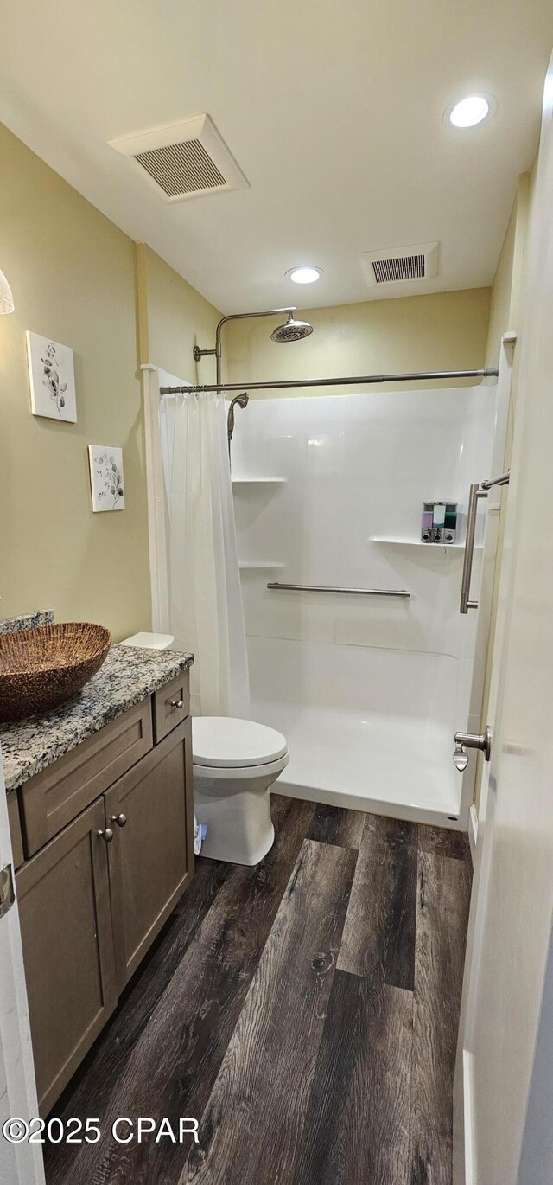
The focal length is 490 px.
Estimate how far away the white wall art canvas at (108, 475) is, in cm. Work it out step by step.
Edges: (104, 446), (108, 512)
Physical size ≈ 25.0 cm
Size in the image = √((108 - 104)² + (512 - 446)²) = 66 px
Depth = focal length · physical size / size in the image = 490 · 25.0 / 66 = 185.6 cm
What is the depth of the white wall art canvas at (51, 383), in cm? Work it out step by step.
Edges: (49, 339), (54, 420)
Physical size ≈ 25.5 cm
Size in the image = √((54 - 49)² + (420 - 339)²) = 81 px
Depth = focal length · physical size / size in the image = 490 · 25.5 / 81 = 154.3 cm
